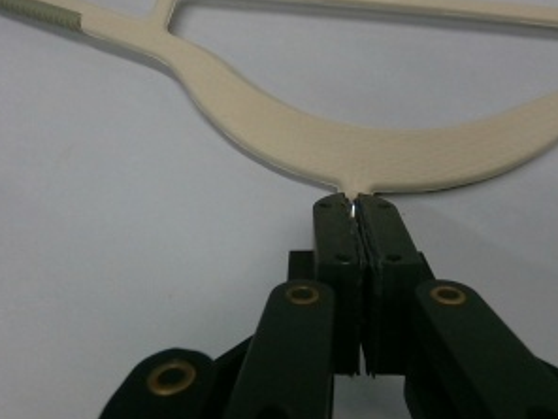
Measured from the camera, pixel x=334, y=16 sits behind pixel x=295, y=217 by 4.0 cm.
Pixel x=498, y=201 is at a depth of 10.7 cm.
Measured in 3D, the distance from pixel x=221, y=59 to pixel x=411, y=221 is 8.5 cm.
From where the picture was taken, pixel x=411, y=221 is about 9.5 cm away.
Pixel x=221, y=59 is at a depth of 13.9 cm.
